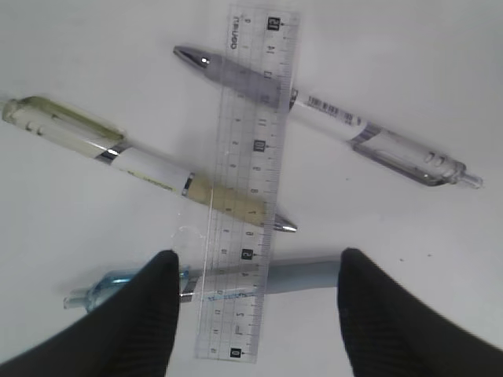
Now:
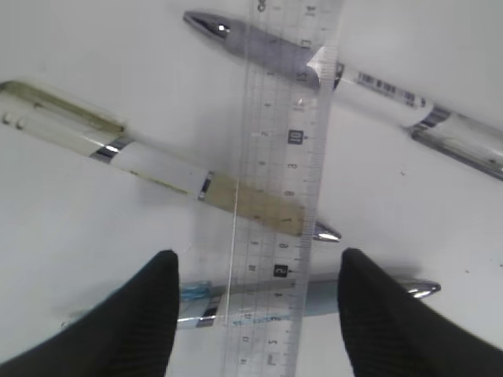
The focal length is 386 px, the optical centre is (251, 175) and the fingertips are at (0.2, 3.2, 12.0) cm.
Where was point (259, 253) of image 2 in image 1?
[229, 239]
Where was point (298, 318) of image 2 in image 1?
[261, 294]
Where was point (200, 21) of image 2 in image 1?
[187, 54]
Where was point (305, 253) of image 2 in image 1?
[267, 239]
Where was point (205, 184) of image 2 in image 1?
[187, 182]
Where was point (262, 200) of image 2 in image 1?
[232, 196]
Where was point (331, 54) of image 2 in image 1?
[287, 83]
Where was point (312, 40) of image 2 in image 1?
[272, 71]
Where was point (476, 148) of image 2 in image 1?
[402, 158]
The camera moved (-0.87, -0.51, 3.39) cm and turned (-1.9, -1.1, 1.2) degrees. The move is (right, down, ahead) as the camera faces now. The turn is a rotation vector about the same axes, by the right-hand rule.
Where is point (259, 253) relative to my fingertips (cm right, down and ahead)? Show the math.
Match in image 1: (229, 239)
Lens distortion: small
Corrected for the turn = (229, 239) rotated by (1.9, 1.1, -1.2) degrees = (238, 226)
Parallax in y = 226 - 253 = -27 px
Pixels from centre = 226 - 175 = 51 px
Depth = (focal length * move down - pixels from centre * move ahead) / parallax = (386 * (-0.51) - 51 * 3.39) / (-27) = (-196.86 - 172.89) / (-27) = -369.75 / (-27) = 13.7 cm
Right of the camera = (x - centre x) * depth / focal length = (259 - 251) * 13.7 / 386 = 0.3 cm
Down from the camera = (y - centre y) * depth / focal length = (253 - 175) * 13.7 / 386 = 2.8 cm
Offset = (right, down, depth) - fingertips = (0.3, 2.8, 13.7) - (0.2, 3.2, 12.0) = (0.1, -0.4, 1.7) cm
Would the fingertips close on that exact spot? no
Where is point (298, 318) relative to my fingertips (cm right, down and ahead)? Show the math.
Match in image 1: (261, 294)
Lens distortion: small
Corrected for the turn = (261, 294) rotated by (1.9, 1.1, -1.2) degrees = (271, 280)
Parallax in y = 280 - 318 = -38 px
Pixels from centre = 280 - 175 = 105 px
Depth = (focal length * move down - pixels from centre * move ahead) / parallax = (386 * (-0.51) - 105 * 3.39) / (-38) = (-196.86 - 355.95) / (-38) = -552.81 / (-38) = 14.5 cm
Right of the camera = (x - centre x) * depth / focal length = (298 - 251) * 14.5 / 386 = 1.8 cm
Down from the camera = (y - centre y) * depth / focal length = (318 - 175) * 14.5 / 386 = 5.4 cm
Offset = (right, down, depth) - fingertips = (1.8, 5.4, 14.5) - (0.2, 3.2, 12.0) = (1.6, 2.2, 2.5) cm
Would the fingertips close on that exact spot? no
